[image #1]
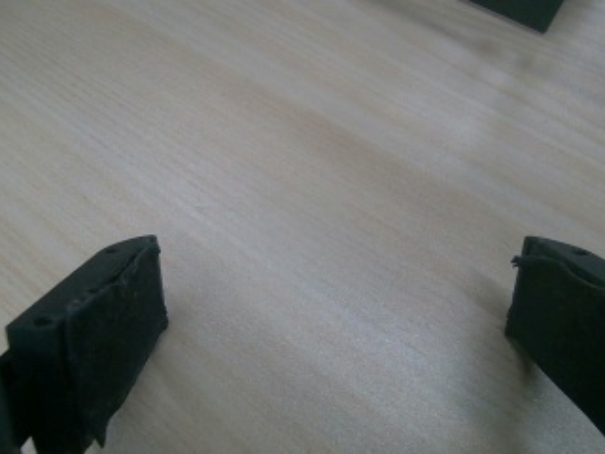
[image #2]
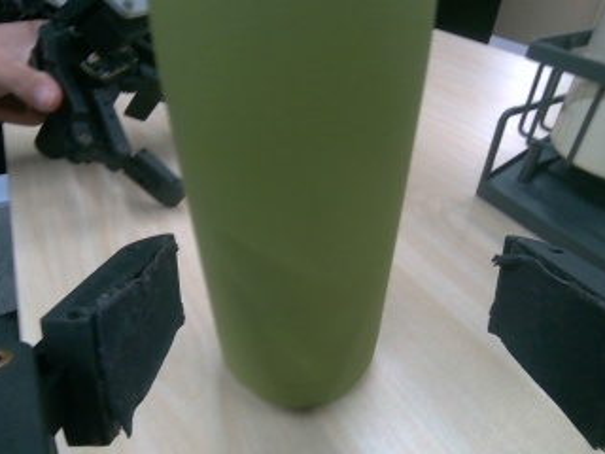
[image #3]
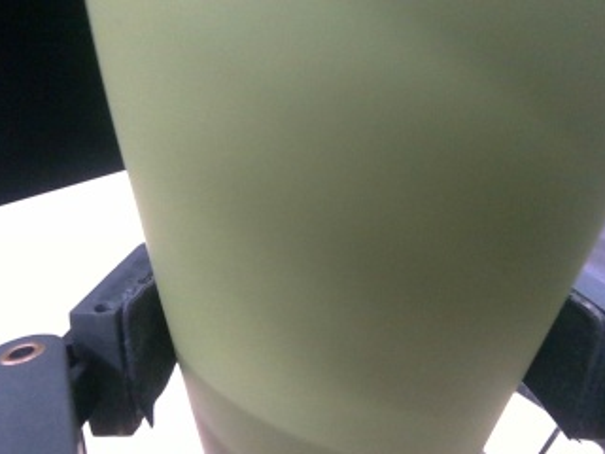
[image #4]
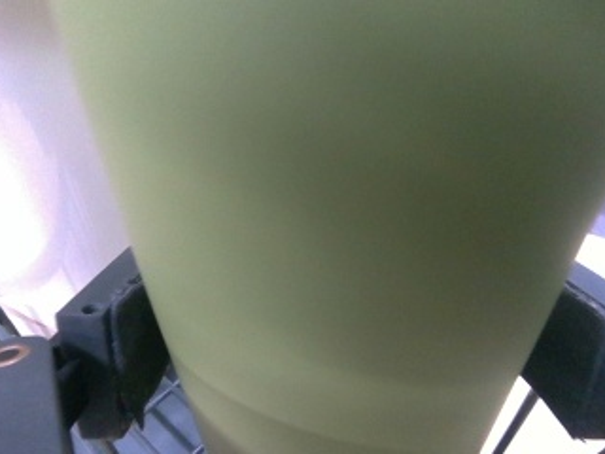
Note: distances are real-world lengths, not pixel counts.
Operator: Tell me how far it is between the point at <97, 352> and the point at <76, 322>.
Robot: 0.6 centimeters
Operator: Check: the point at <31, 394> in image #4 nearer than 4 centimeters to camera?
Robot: No
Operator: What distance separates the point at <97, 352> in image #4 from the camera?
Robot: 6.6 centimeters
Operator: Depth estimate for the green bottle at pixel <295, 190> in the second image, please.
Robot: 10.3 centimeters
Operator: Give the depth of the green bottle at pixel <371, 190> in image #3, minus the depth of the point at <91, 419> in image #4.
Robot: -2.8 centimeters
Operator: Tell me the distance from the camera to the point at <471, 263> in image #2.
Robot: 23.8 centimeters
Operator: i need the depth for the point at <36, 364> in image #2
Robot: 6.1 centimeters
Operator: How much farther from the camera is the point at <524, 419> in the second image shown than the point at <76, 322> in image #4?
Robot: 10.4 centimeters
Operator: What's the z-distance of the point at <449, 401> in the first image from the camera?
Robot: 9.4 centimeters
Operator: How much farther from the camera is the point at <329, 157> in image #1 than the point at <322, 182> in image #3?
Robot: 8.4 centimeters
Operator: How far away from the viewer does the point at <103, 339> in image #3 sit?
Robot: 6.6 centimeters
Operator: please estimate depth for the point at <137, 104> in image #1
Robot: 13.4 centimeters
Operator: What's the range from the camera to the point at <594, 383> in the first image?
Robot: 6.6 centimeters
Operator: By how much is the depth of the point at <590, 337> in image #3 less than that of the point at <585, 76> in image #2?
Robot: 13.9 centimeters
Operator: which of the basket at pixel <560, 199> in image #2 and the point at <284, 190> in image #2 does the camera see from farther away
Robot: The basket at pixel <560, 199> in image #2
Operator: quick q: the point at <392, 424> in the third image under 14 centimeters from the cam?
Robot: Yes
